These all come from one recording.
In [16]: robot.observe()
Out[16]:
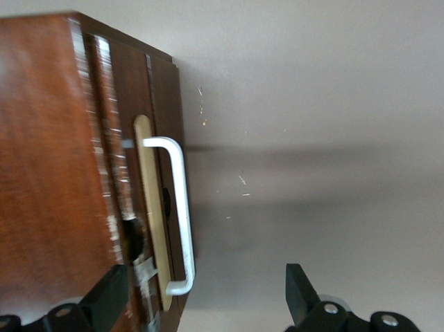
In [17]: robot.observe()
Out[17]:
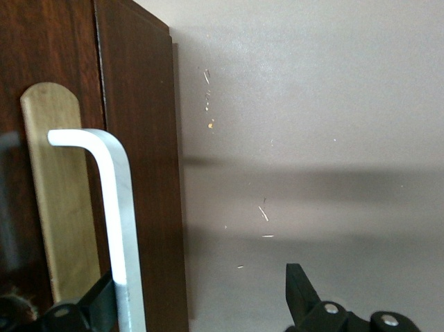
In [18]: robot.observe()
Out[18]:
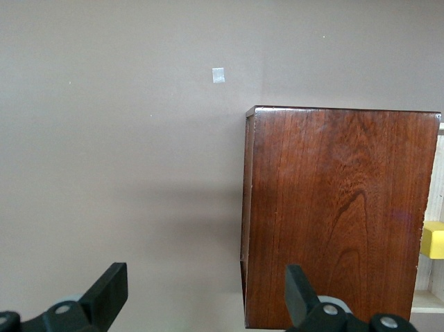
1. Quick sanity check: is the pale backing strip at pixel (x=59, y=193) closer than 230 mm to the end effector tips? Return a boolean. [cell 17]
true
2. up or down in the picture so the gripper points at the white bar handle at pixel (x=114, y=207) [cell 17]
up
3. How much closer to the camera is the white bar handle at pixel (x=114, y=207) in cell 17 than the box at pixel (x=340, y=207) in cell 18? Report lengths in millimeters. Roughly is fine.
266 mm
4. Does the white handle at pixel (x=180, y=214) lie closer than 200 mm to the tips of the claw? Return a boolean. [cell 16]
true
